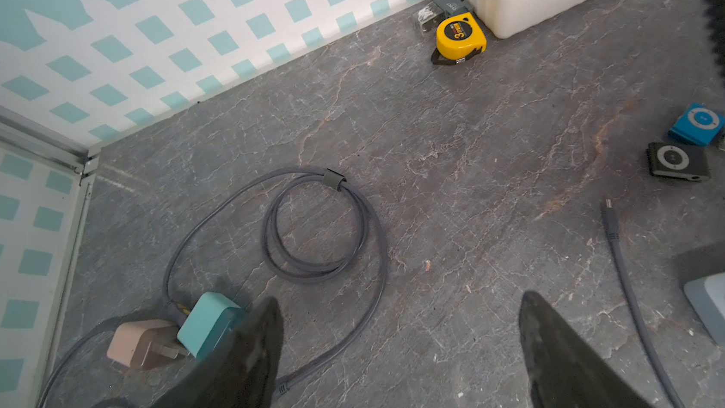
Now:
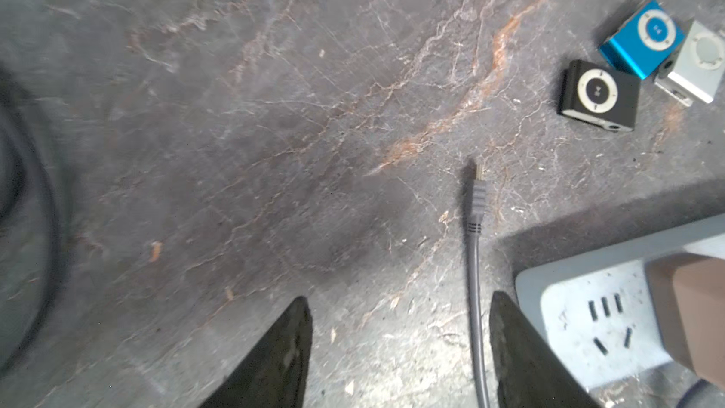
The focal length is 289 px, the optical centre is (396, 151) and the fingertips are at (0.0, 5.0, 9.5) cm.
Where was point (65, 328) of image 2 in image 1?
[390, 306]
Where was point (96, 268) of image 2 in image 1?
[401, 274]
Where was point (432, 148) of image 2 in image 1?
[570, 202]
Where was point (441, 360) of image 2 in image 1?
[614, 339]
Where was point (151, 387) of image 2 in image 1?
[435, 342]
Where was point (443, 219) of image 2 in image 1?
[589, 243]
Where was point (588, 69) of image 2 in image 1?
[661, 146]
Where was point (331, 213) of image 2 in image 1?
[518, 242]
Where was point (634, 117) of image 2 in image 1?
[708, 170]
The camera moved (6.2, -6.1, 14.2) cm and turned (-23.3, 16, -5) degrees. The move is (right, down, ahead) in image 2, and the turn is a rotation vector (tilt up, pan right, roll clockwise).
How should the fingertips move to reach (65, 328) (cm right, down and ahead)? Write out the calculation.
Same point in image 1: (390, 306)
Lens distortion: small
With the camera's turn undone = (390, 306) rotated by (23.3, -16, 5) degrees = (303, 175)
Shift in x = 303 - 65 = 238 px
Pixels from centre = 303 - 396 = -93 px
Depth = (focal length · move right - pixels from centre · move ahead) / shift = (289 · 6.2 - (-93) · 14.2) / 238 = (1791.8 - (-1320.6)) / 238 = 3112.4 / 238 = 13.1 cm
Right of the camera ≈ -15.1 cm
Down from the camera ≈ 7.5 cm
From the fingertips = (right, down, depth) - fingertips = (-15.1, 7.5, 13.1) - (0.0, 5.0, 9.5) = (-15.1, 2.5, 3.6) cm
Is that point where the fingertips would close? no
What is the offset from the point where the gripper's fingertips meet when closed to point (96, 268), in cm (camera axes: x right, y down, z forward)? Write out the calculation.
Same point in image 1: (401, 274)
Lens distortion: small
With the camera's turn undone = (401, 274) rotated by (23.3, -16, 5) degrees = (315, 148)
Shift in x = 315 - 96 = 219 px
Pixels from centre = 315 - 396 = -81 px
Depth = (focal length · move right - pixels from centre · move ahead) / shift = (289 · 6.2 - (-81) · 14.2) / 219 = (1791.8 - (-1150.2)) / 219 = 2942 / 219 = 13.4 cm
Right of the camera ≈ -14.0 cm
Down from the camera ≈ 5.1 cm
From the fingertips = (right, down, depth) - fingertips = (-14.0, 5.1, 13.4) - (0.0, 5.0, 9.5) = (-14.0, 0.1, 3.9) cm
Is that point where the fingertips would close? no
